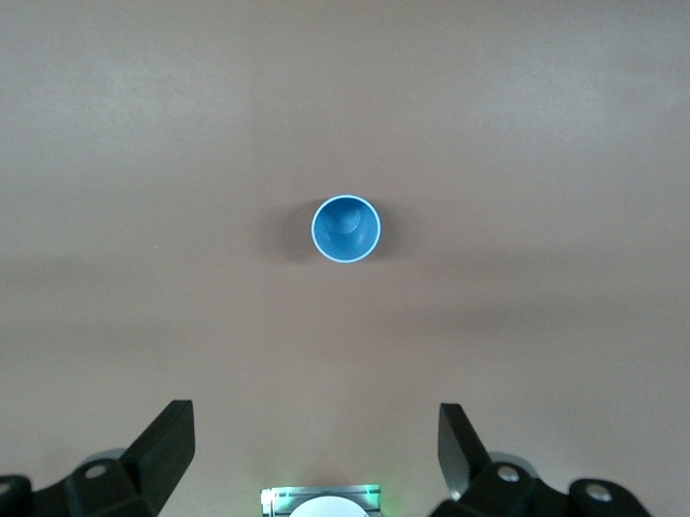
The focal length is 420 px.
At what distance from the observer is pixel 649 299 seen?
2.069 feet

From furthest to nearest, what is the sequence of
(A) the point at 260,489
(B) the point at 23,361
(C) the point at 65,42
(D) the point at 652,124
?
(A) the point at 260,489
(B) the point at 23,361
(D) the point at 652,124
(C) the point at 65,42

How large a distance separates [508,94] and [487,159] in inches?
3.46

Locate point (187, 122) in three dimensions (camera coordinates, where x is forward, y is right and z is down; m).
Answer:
(0.540, -0.209, -0.180)

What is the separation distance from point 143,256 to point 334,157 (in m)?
0.299

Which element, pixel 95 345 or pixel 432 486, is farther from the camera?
pixel 432 486

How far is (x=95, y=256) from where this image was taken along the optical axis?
1.891 feet

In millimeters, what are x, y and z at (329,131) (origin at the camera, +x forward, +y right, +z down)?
(551, -24, -170)

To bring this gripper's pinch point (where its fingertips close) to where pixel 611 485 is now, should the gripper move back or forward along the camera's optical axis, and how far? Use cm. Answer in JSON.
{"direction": "back", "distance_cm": 6.5}

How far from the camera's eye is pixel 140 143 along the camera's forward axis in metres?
0.543

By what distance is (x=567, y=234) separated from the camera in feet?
1.967

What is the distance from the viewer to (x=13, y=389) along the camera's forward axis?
61.8cm

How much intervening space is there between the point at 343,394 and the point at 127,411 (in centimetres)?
33.3

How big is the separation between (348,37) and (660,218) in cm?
50.9

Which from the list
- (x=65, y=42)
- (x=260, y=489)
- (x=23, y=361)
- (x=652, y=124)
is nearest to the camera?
(x=65, y=42)

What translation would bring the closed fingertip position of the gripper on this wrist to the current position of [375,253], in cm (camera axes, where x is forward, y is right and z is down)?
(43.0, 5.0, -6.9)

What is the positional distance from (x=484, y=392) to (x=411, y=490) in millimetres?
213

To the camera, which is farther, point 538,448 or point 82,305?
point 538,448

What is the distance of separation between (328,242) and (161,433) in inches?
16.38

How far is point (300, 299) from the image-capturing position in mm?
605

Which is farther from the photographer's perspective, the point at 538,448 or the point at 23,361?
the point at 538,448

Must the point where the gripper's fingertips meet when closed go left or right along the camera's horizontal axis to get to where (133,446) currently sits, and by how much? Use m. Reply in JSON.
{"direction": "left", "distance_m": 0.050}

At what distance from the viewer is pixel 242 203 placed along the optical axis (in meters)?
0.568

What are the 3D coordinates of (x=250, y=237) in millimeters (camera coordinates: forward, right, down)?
(580, -135, -32)

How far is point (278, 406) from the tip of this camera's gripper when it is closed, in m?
0.520

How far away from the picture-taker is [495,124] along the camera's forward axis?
558 millimetres

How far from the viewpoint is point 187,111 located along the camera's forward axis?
53.7 cm
